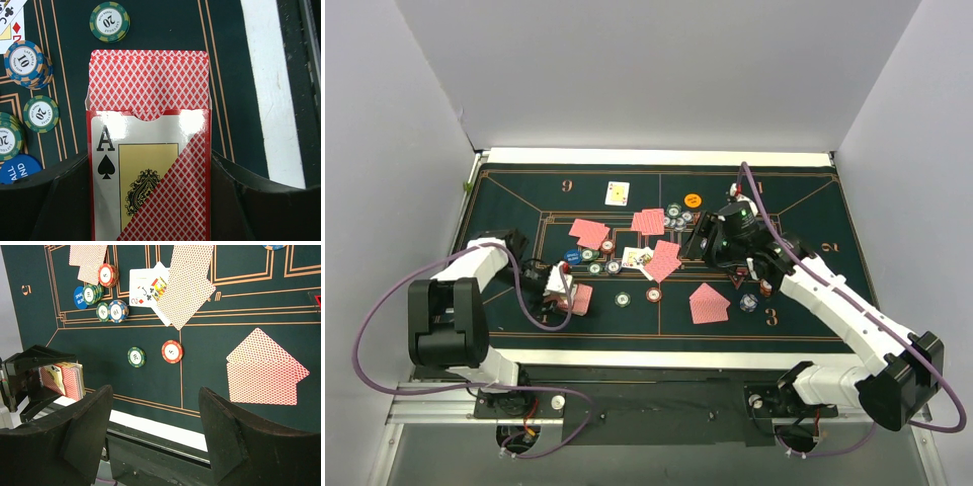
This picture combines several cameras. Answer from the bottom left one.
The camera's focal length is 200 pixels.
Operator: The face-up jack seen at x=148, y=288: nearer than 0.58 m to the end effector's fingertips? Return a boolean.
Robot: True
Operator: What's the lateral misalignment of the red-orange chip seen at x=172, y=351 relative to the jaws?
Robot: 0.025 m right
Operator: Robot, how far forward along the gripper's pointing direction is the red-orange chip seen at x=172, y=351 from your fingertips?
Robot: Approximately 0.154 m
